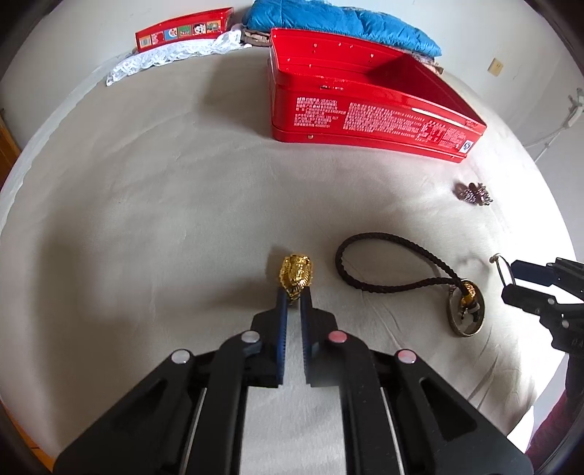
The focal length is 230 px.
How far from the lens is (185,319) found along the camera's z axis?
116mm

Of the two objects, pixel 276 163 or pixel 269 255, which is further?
pixel 276 163

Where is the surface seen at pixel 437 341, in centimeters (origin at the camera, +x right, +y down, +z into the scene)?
(10.3, 7.2, 12.4)

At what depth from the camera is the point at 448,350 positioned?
0.395ft

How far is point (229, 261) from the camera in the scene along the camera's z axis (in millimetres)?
135

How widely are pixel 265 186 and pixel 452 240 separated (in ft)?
0.548

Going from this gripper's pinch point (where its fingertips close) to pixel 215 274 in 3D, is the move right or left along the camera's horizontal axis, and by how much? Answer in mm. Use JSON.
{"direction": "left", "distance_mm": 47}

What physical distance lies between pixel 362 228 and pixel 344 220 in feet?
0.047

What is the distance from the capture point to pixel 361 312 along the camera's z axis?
130 mm

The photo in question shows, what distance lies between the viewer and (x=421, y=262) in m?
0.149

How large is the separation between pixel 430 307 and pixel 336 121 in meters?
0.167

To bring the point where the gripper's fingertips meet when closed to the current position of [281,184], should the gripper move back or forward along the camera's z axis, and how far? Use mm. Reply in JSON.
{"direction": "forward", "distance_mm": 35}

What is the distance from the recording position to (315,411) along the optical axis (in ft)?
0.329

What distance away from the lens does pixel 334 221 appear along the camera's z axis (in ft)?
0.511

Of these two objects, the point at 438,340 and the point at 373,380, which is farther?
the point at 438,340

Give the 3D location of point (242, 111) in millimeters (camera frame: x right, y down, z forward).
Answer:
(-54, -137, 206)

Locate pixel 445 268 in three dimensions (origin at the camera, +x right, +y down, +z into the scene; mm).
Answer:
(117, 21, 144)

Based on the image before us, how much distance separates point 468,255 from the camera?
15.8 cm

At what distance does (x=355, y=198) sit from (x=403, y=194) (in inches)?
2.00

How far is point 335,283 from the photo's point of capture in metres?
0.136

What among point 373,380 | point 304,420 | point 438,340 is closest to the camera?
point 373,380

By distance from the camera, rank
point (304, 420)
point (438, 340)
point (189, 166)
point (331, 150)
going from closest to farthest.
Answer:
point (304, 420), point (438, 340), point (189, 166), point (331, 150)

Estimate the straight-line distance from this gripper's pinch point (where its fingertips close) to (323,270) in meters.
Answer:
0.027

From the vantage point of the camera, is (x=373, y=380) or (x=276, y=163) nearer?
(x=373, y=380)

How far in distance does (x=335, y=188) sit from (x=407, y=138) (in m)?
0.104

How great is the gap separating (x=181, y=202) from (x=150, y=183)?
0.133 feet

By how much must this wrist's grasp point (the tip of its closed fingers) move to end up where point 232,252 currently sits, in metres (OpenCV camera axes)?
(-0.038, -0.027, 0.008)
